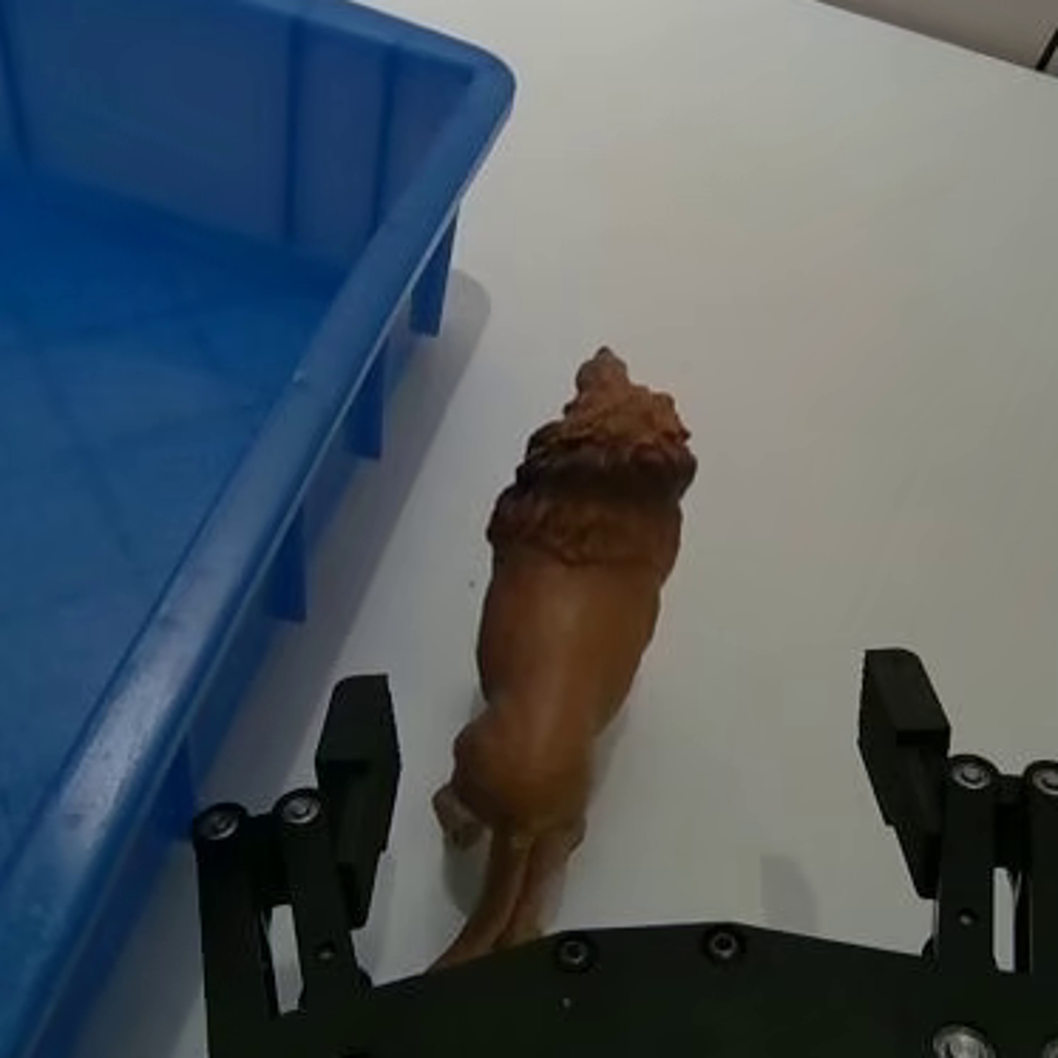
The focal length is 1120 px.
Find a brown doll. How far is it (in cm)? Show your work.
Pixel: (571, 580)
Edge pixels: (478, 642), (627, 688)
Span in the image = √((627 − 478)² + (688 − 642)²) = 156 px
True span ≈ 2.6 cm
Distance from the camera = focal length × true span ÷ span in the image = 1120 × 2.6 ÷ 156 = 18.7 cm
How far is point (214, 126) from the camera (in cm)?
28.1
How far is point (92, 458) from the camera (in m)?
0.244
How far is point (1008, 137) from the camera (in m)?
0.456
